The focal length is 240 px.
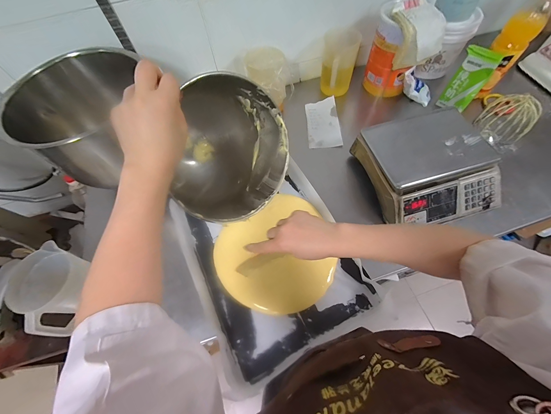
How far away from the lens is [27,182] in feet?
3.43

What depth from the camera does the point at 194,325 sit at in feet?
2.04

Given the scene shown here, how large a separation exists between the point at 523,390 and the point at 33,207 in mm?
1712

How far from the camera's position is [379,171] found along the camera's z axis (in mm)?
688

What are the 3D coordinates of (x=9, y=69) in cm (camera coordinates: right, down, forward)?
(-80.0, -41.4, 72.5)

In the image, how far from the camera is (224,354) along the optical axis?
21.98 inches

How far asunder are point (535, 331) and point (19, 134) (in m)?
0.98

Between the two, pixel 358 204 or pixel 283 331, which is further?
pixel 358 204

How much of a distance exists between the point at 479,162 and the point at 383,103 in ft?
1.49

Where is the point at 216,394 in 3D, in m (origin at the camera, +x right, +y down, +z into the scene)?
(-0.063, 0.203, 0.260)

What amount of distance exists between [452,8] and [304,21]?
1.805ft

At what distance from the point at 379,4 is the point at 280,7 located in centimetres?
41.4

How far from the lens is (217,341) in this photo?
0.56 meters

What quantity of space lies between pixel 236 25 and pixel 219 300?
118.4 cm

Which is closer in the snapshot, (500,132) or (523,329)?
(523,329)

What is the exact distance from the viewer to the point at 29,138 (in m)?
0.61

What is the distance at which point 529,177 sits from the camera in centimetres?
77.6

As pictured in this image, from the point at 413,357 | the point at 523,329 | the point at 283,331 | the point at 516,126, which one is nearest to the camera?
the point at 523,329

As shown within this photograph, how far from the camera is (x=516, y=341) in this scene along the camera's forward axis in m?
0.22

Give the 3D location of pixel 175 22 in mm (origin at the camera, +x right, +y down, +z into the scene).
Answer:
(-311, -572, 746)

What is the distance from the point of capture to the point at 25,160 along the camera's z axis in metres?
1.02

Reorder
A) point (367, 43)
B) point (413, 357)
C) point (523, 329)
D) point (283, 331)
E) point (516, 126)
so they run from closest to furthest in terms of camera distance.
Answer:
point (523, 329) → point (413, 357) → point (283, 331) → point (516, 126) → point (367, 43)

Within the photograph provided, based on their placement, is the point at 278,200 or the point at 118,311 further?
the point at 278,200
